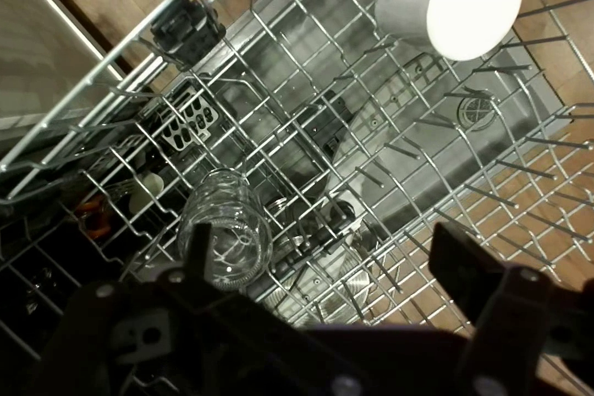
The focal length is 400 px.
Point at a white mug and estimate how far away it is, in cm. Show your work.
Pixel: (472, 25)
Endpoints: (383, 30), (509, 30)
Size in the image = 509 − 383 = 126 px
Actual size ≈ 10.7 cm
Distance from the camera = focal length × actual size ÷ size in the image = 400 × 10.7 ÷ 126 = 34.0 cm
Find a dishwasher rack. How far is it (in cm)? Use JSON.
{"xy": [60, 108], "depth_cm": 25.3}
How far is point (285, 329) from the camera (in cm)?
8.7
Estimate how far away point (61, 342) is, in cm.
8.9
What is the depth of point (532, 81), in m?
0.79
